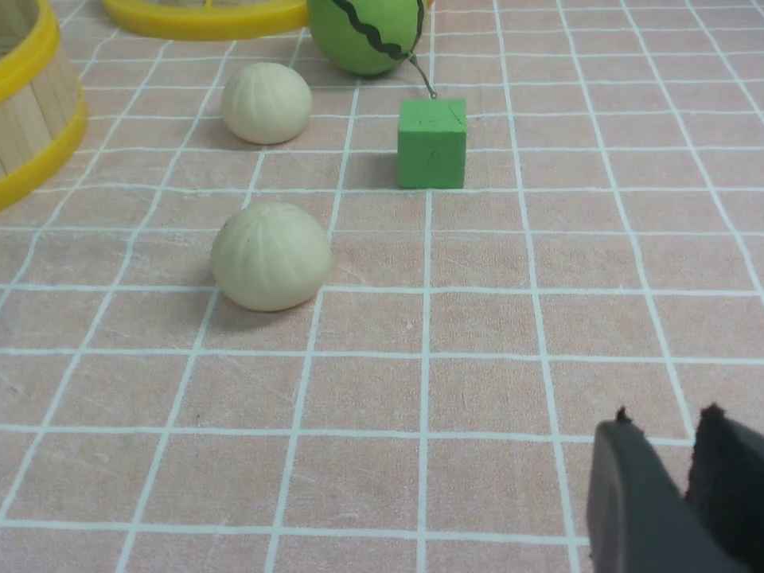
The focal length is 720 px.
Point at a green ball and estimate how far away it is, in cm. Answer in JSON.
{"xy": [367, 30], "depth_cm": 45.0}
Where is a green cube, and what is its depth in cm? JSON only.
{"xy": [434, 118], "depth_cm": 38.6}
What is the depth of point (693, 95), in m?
0.459
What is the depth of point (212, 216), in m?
0.390
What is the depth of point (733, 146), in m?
0.414
